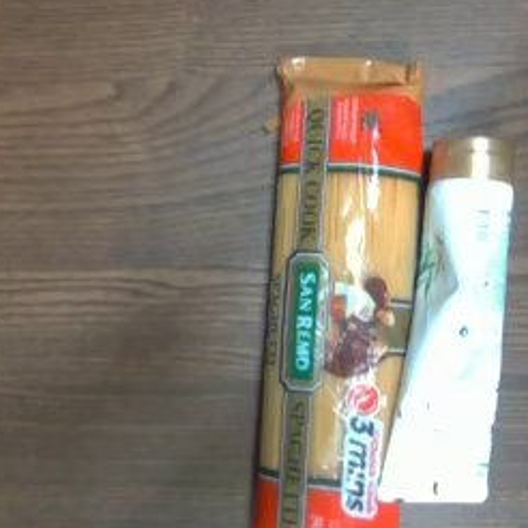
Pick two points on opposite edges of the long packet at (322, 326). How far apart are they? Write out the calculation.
True span ≈ 7.9 cm
Edge pixels: (270, 323), (407, 332)
Span in the image = √((407 − 270)² + (332 − 323)²) = 137 px
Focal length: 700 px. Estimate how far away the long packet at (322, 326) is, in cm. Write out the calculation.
Depth = focal length × true span / span in the image = 700 × 7.9 / 137 = 40.4 cm
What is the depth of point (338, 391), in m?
0.396
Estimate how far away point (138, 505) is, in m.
0.434
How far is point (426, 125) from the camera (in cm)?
44.2
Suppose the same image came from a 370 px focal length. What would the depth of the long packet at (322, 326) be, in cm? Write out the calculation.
Depth = focal length × true span / span in the image = 370 × 7.9 / 137 = 21.3 cm
